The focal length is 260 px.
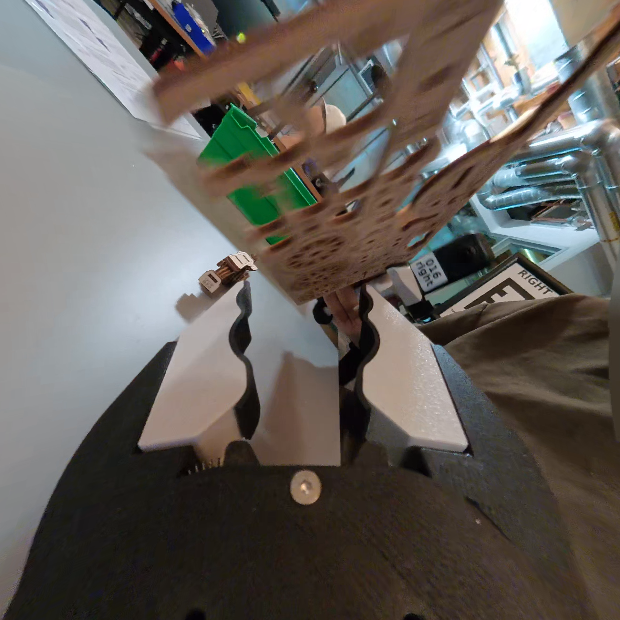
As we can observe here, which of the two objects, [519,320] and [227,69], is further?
[519,320]

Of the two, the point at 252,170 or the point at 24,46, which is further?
the point at 24,46

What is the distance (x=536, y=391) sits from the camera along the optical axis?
10.16 inches

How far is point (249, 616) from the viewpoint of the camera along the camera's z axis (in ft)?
0.120

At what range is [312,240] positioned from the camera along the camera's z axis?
3.74 inches

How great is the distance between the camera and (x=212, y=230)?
326 millimetres

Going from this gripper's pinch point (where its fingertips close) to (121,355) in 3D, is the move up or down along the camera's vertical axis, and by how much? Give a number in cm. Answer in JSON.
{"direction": "down", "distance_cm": 3.9}

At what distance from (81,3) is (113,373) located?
662mm

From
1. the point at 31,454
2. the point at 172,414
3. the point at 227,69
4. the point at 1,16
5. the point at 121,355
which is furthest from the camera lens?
the point at 1,16

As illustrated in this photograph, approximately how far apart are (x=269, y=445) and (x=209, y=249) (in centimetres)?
21.3

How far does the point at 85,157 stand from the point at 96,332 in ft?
0.567

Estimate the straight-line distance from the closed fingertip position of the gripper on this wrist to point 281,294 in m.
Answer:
0.239

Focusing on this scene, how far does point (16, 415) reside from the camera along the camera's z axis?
99 mm

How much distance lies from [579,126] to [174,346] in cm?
303.1

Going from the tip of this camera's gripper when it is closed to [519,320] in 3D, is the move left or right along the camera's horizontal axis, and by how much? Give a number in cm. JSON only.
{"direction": "right", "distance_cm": 27.0}

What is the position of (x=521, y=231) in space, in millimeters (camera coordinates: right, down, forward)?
(2769, -1027, 3413)

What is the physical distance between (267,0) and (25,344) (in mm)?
6763

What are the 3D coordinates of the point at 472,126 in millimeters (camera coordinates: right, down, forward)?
(2051, -2312, 3282)

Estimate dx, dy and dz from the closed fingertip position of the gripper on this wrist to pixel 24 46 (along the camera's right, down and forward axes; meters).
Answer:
(-0.261, -0.226, 0.085)

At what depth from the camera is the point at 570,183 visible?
255.0cm

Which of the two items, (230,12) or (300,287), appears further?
(230,12)

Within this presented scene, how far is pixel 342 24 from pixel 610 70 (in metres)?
3.529

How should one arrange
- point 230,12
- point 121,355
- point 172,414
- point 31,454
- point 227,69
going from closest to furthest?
point 227,69
point 172,414
point 31,454
point 121,355
point 230,12

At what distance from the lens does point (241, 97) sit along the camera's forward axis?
3.081m

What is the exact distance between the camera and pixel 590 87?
1855 millimetres

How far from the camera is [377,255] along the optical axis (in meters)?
0.145

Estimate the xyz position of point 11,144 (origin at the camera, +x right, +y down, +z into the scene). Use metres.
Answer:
(-0.190, -0.106, 0.166)
